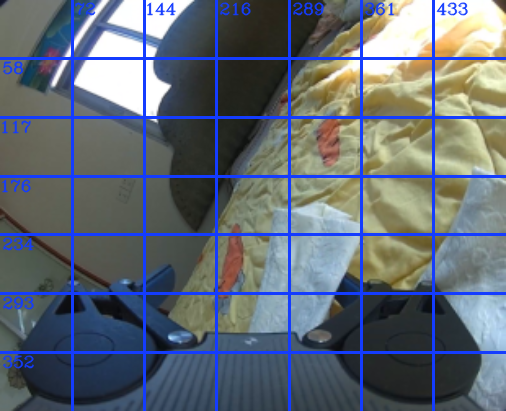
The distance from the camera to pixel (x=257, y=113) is 1.3 meters.
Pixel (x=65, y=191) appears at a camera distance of 1.3 meters.
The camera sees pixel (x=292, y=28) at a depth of 1.1 meters.
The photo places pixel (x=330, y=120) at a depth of 0.3 meters.
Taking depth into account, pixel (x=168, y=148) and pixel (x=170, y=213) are 0.4 meters apart.
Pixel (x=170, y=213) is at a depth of 1.4 meters.
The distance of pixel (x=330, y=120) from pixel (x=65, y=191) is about 1.7 meters.
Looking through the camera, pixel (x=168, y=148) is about 1.3 meters away.
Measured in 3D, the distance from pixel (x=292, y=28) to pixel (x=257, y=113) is 0.6 meters.
